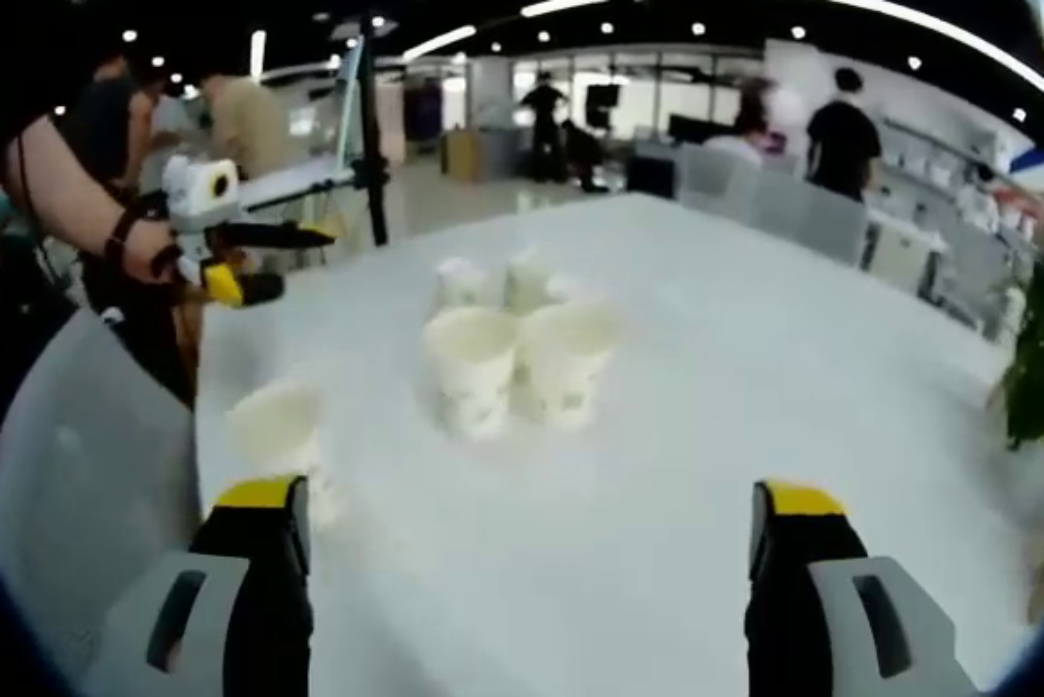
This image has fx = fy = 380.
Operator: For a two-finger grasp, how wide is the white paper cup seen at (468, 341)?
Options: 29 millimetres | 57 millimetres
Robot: 57 millimetres
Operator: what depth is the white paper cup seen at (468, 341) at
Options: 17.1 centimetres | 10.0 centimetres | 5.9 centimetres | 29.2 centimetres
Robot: 29.2 centimetres
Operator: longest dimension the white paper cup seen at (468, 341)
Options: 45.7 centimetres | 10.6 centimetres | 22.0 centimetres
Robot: 10.6 centimetres
